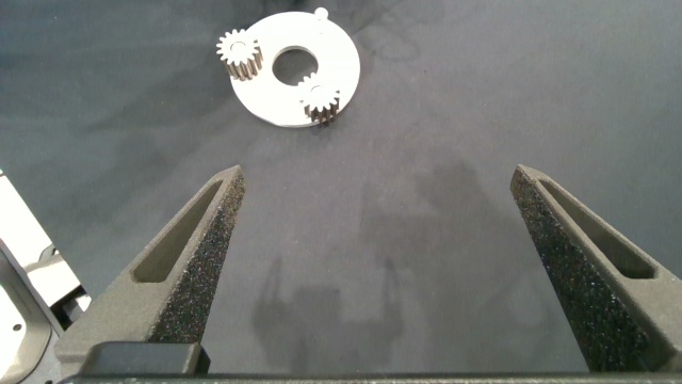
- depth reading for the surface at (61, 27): 14.7 inches
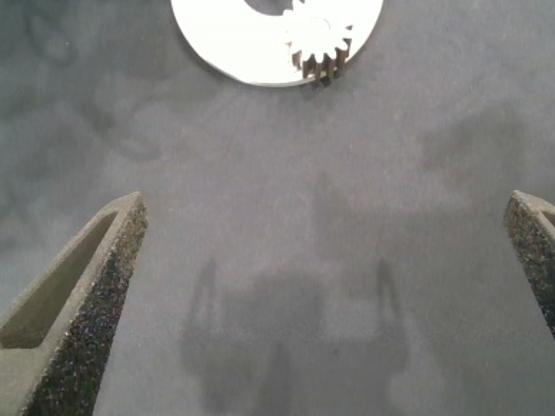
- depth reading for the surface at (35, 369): 2.8 inches
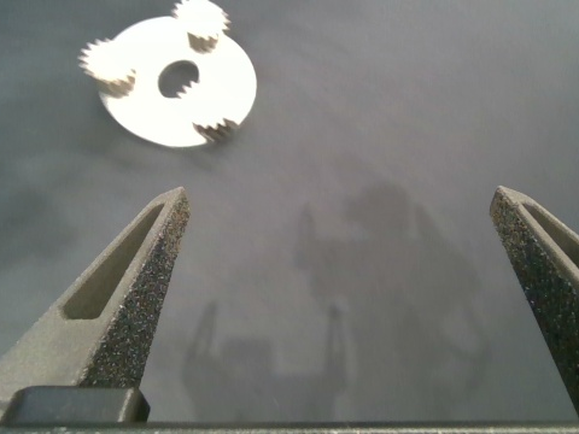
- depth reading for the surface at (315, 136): 15.1 inches
